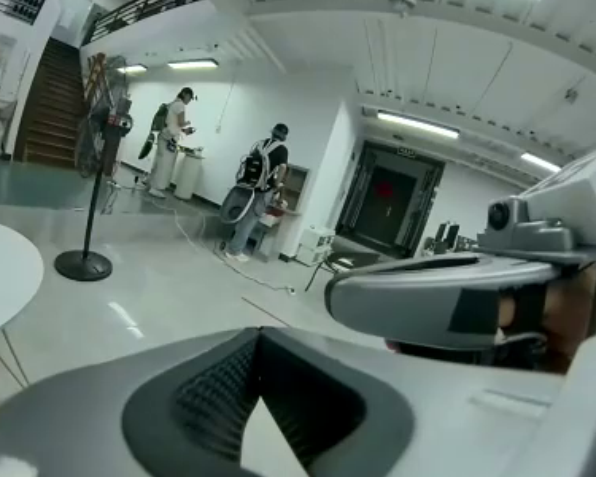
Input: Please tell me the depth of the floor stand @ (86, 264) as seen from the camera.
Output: 128 cm.
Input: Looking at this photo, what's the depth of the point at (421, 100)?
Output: 320 cm.
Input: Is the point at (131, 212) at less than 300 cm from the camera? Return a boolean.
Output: True
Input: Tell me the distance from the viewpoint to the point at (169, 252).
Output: 216 cm.
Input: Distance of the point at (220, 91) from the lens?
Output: 354 cm.
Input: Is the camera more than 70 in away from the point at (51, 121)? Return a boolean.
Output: True
